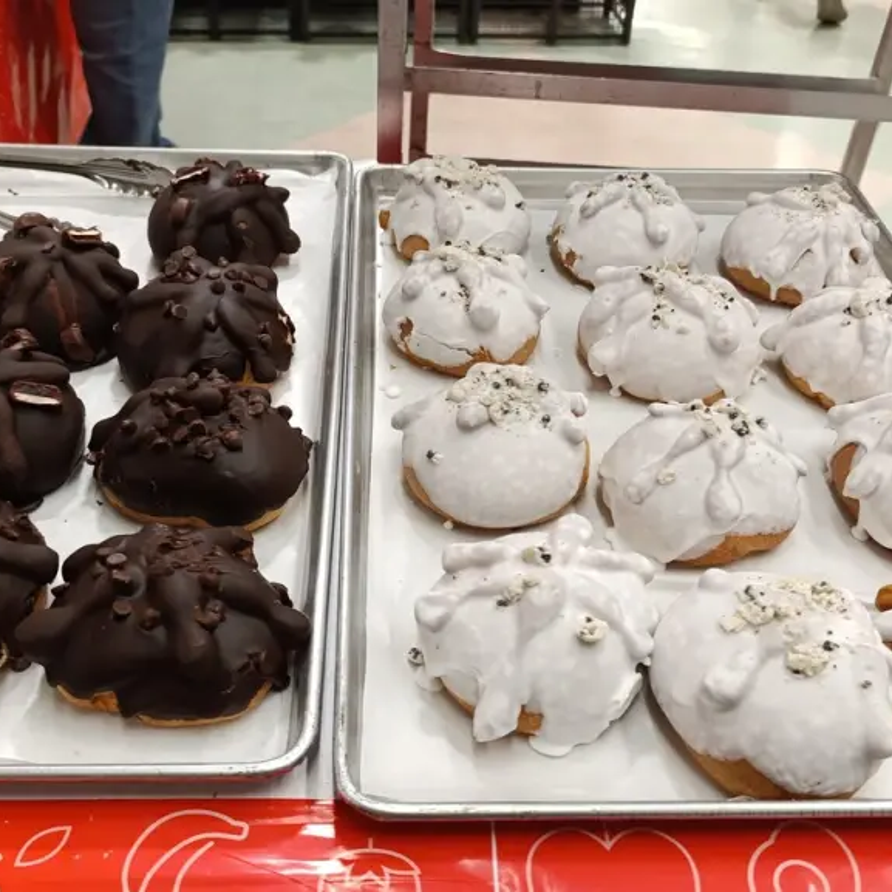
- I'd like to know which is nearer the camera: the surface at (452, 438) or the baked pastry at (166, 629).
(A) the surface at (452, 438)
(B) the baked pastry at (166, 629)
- B
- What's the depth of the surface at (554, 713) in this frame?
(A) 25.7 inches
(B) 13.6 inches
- A
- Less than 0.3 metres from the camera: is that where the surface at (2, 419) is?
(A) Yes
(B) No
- B
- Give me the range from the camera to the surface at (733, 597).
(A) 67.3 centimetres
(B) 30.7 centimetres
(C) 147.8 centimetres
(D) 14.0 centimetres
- A
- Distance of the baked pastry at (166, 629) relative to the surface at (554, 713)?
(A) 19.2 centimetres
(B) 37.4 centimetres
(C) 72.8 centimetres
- A
